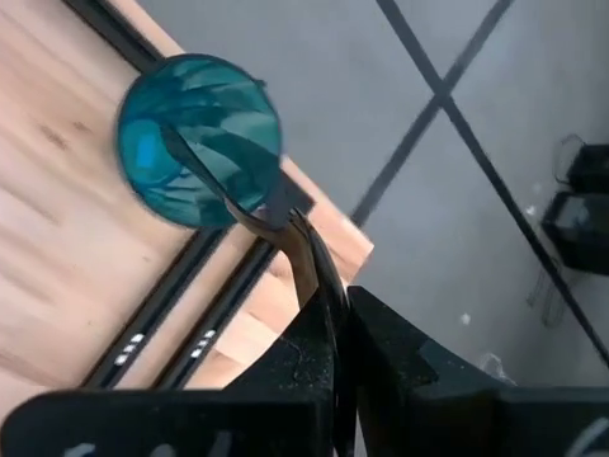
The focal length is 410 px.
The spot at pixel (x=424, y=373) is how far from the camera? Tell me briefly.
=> About 0.2 feet from the camera.
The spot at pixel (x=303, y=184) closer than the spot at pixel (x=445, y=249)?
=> Yes
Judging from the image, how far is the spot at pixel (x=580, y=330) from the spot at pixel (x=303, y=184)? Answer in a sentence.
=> The distance is about 9.5 feet.
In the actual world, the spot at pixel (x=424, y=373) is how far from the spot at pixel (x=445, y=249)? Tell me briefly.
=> About 6.2 feet apart.
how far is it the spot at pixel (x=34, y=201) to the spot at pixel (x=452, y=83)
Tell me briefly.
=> Best guess: 5.7 feet.
